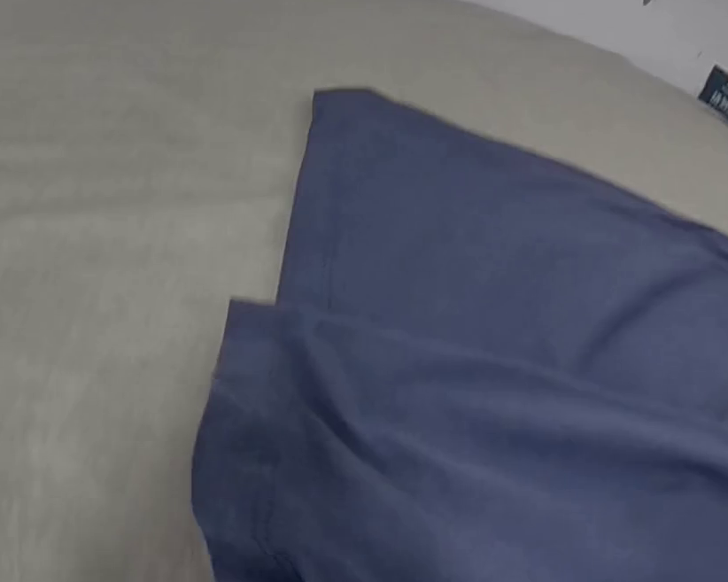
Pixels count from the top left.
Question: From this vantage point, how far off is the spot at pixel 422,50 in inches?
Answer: It's roughly 18.5 inches from the lens.

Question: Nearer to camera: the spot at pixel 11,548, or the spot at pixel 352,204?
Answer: It looks like the spot at pixel 11,548 is nearer.

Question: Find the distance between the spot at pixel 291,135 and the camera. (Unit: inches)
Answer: Roughly 11.0 inches.

